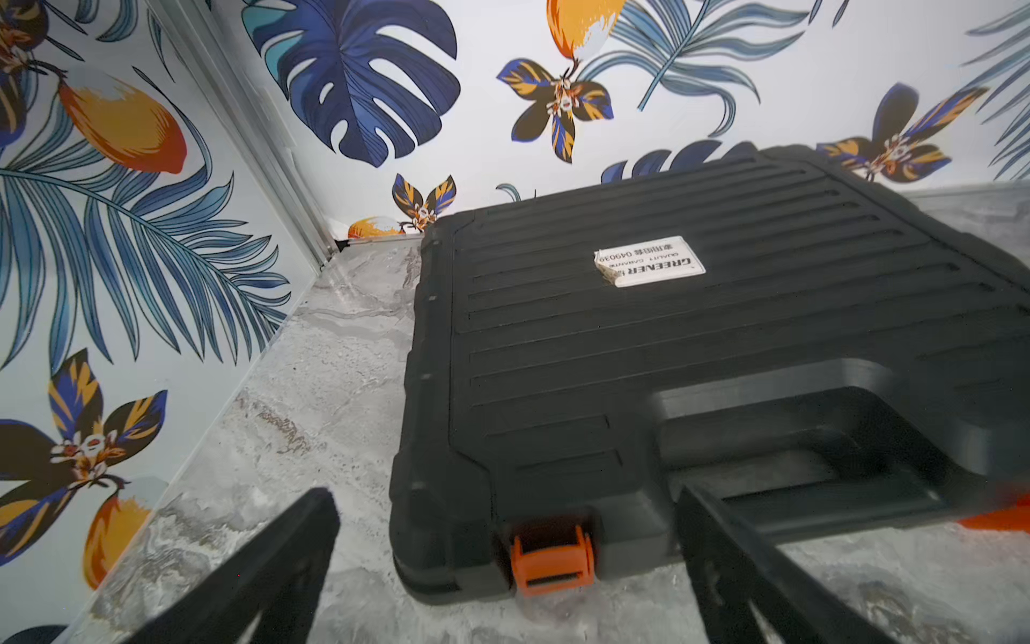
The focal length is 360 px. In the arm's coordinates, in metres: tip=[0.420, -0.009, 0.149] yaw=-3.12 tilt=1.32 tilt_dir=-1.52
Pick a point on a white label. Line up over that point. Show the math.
White label: pixel (645, 262)
Where the gripper would land: (543, 623)
Error right in the picture ≈ 0.090 m
Error up in the picture ≈ 0.164 m
Picture right, in the arm's axes = (cos(yaw), sin(yaw)) = (cos(-3.12), sin(-3.12)) = (-1.000, -0.022)
Picture up, in the arm's axes = (-sin(yaw), cos(yaw)) = (0.022, -1.000)
Move = error right * picture right + error up * picture up = 0.090 * (-1.000, -0.022) + 0.164 * (0.022, -1.000) = (-0.086, -0.166) m
New position = tip + move = (0.420, -0.009) + (-0.086, -0.166) = (0.334, -0.175) m
Length of the move = sqrt((-0.086)^2 + (-0.166)^2) = 0.187 m
Lined up before the move (within 0.02 m)? 0.187 >= 0.02, so no
